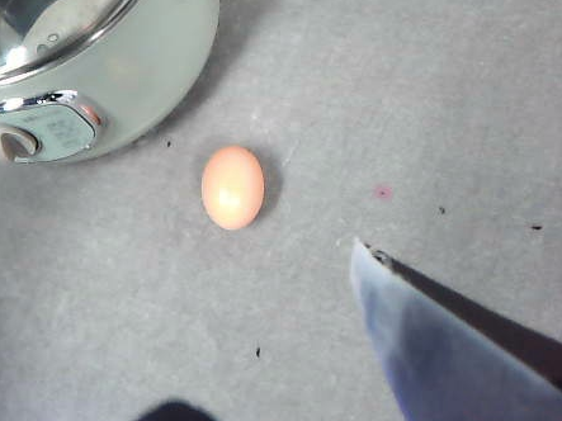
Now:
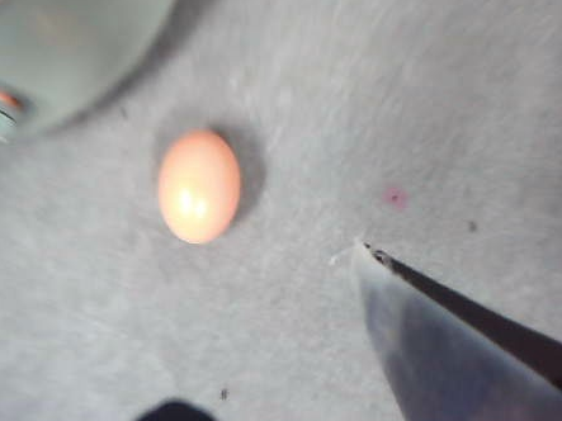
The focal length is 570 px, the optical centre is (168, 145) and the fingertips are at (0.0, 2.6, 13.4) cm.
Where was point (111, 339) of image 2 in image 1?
[163, 316]
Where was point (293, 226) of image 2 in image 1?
[306, 218]
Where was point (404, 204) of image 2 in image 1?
[389, 197]
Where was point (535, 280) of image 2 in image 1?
[493, 246]
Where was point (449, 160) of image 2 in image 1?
[421, 163]
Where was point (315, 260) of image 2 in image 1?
[324, 242]
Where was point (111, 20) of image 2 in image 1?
[169, 61]
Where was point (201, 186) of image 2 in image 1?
[235, 185]
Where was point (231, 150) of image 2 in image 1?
[257, 160]
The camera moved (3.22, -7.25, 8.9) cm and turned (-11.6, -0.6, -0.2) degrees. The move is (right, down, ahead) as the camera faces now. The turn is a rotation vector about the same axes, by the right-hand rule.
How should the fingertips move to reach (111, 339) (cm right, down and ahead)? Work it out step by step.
Same point in image 1: (163, 316)
Lens distortion: small
Without the rotation = (163, 316) rotated by (11.6, 0.6, 0.2) degrees = (169, 196)
Shift in y = 196 - 339 = -143 px
Pixels from centre = 196 - 145 = 51 px
Depth = (focal length * move down - pixels from centre * move ahead) / shift = (570 * (-7.25) - 51 * 8.9) / (-143) = (-4132.5 - 453.9) / (-143) = -4586.4 / (-143) = 32.1 cm
Right of the camera = (x - centre x) * depth / focal length = (111 - 168) * 32.1 / 570 = -3.2 cm
Down from the camera = (y - centre y) * depth / focal length = (339 - 145) * 32.1 / 570 = 10.9 cm
Offset = (right, down, depth) - fingertips = (-3.2, 10.9, 32.1) - (0.0, 2.6, 13.4) = (-3.2, 8.3, 18.7) cm
Between the fingers? no
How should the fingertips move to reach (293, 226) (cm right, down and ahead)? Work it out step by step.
Same point in image 1: (306, 218)
Lens distortion: small
Without the rotation = (306, 218) rotated by (11.6, 0.6, 0.2) degrees = (312, 103)
Shift in y = 103 - 226 = -123 px
Pixels from centre = 103 - 145 = -42 px
Depth = (focal length * move down - pixels from centre * move ahead) / shift = (570 * (-7.25) - (-42) * 8.9) / (-123) = (-4132.5 - (-373.8)) / (-123) = -3758.7 / (-123) = 30.6 cm
Right of the camera = (x - centre x) * depth / focal length = (293 - 168) * 30.6 / 570 = 6.7 cm
Down from the camera = (y - centre y) * depth / focal length = (226 - 145) * 30.6 / 570 = 4.3 cm
Offset = (right, down, depth) - fingertips = (6.7, 4.3, 30.6) - (0.0, 2.6, 13.4) = (6.7, 1.7, 17.2) cm
Between the fingers? no
